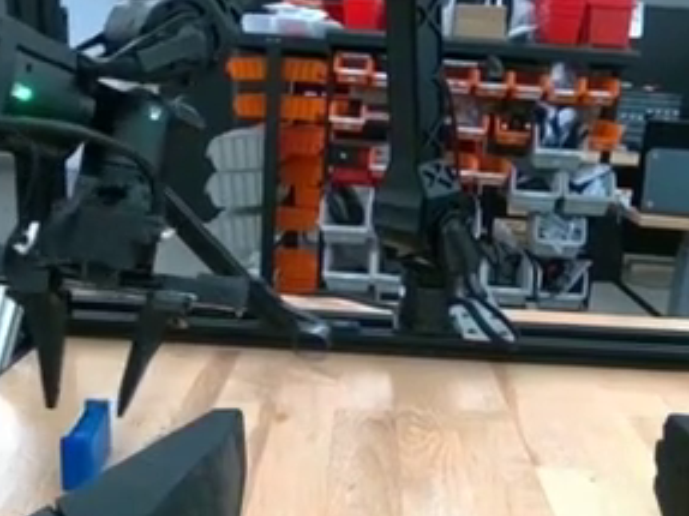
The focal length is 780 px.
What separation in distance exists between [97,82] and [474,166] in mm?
1911

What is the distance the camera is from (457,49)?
2251 millimetres

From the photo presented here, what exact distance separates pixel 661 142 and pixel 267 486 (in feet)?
6.458

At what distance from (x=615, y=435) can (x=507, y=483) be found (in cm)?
12.7

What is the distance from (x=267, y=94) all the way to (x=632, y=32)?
115.3 cm

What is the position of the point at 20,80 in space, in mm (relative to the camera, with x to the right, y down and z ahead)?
(-184, -101, 455)

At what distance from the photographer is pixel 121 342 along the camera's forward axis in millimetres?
735

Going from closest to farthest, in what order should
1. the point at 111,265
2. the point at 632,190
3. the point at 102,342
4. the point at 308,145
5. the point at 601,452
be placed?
the point at 111,265 < the point at 601,452 < the point at 102,342 < the point at 632,190 < the point at 308,145

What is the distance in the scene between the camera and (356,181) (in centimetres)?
241.6

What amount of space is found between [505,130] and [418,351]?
5.354 feet

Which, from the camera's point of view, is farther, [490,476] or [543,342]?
[543,342]

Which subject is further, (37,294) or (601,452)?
(601,452)

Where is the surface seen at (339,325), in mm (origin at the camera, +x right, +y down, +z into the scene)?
(-4, 66, 754)

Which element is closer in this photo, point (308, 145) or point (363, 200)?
point (363, 200)

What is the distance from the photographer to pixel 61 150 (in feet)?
1.604

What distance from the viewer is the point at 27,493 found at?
467 millimetres

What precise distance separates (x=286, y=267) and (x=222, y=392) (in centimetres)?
207.0

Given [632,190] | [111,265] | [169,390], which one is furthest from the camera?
[632,190]

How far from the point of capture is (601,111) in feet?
7.360

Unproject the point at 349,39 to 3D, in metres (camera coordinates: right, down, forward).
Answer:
(0.018, -0.681, 2.483)

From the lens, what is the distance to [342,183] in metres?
2.460

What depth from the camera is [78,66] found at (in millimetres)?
485

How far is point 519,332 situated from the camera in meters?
0.755
